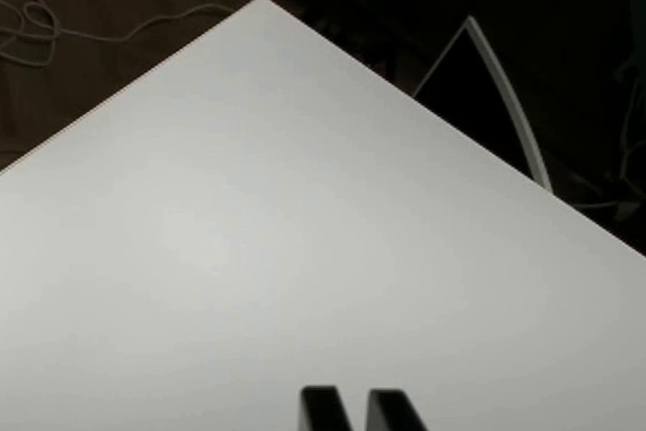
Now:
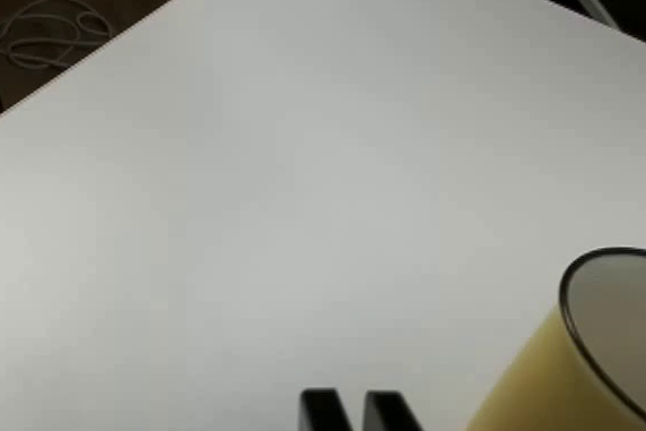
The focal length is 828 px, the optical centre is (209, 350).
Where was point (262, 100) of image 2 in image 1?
[172, 220]
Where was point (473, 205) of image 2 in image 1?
[343, 342]
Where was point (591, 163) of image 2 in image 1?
[453, 304]
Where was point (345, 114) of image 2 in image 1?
[245, 240]
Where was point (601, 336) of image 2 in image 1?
out of view
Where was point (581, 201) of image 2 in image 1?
[437, 343]
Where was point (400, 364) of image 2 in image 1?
out of view
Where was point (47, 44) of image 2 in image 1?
out of view
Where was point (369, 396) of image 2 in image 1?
on the gripper
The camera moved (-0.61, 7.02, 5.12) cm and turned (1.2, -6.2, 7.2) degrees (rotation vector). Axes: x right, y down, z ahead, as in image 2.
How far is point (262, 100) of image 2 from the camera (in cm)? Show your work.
Match in image 1: (172, 220)
Lens distortion: small
With the camera's turn undone = (172, 220) rotated by (-1.2, 6.2, -7.2) degrees = (247, 238)
Disparity in y = 238 - 100 = 138 px
Pixels from centre = 238 - 350 = -112 px
Depth = (focal length × move down - pixels from centre × move ahead) / disparity = (828 × 7.02 - (-112) × 5.12) / 138 = (5812.56 - (-573.44)) / 138 = 6386 / 138 = 46.3 cm
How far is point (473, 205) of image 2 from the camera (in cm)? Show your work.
Match in image 1: (343, 342)
Lens distortion: small
With the camera's turn undone = (343, 342) rotated by (-1.2, 6.2, -7.2) degrees = (436, 336)
Disparity in y = 336 - 205 = 131 px
Pixels from centre = 336 - 350 = -14 px
Depth = (focal length × move down - pixels from centre × move ahead) / disparity = (828 × 7.02 - (-14) × 5.12) / 131 = (5812.56 - (-71.68)) / 131 = 5884.24 / 131 = 44.9 cm
